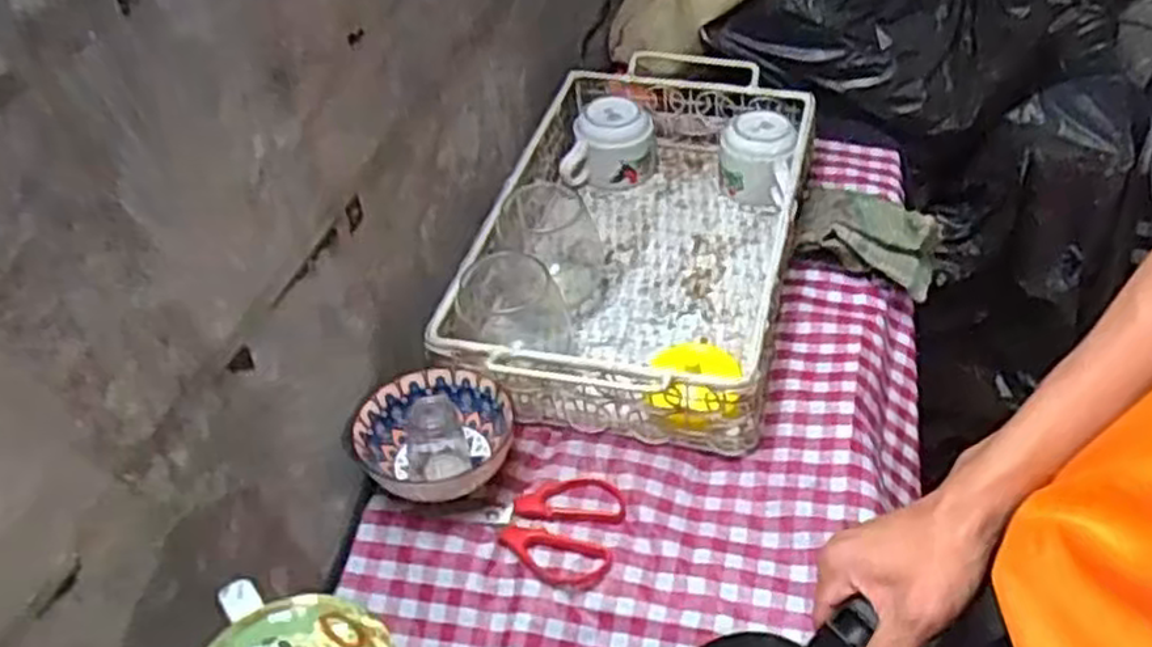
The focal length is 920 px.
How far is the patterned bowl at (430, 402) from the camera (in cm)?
67.0
